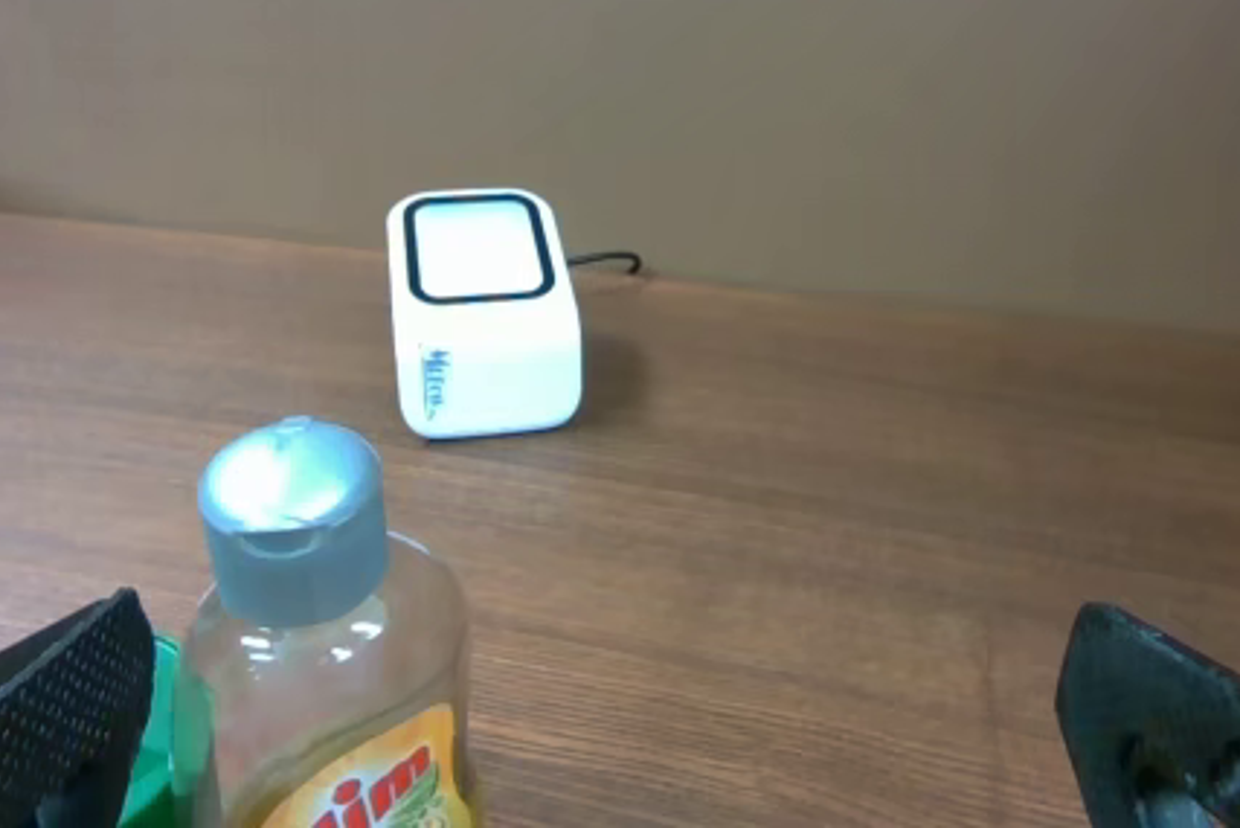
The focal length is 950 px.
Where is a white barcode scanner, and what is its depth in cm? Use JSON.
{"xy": [483, 303], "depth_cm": 46.4}
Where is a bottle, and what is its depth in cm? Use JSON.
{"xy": [320, 678], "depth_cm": 16.9}
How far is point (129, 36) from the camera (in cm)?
66.3
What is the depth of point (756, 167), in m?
0.612
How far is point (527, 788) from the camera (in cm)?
29.3
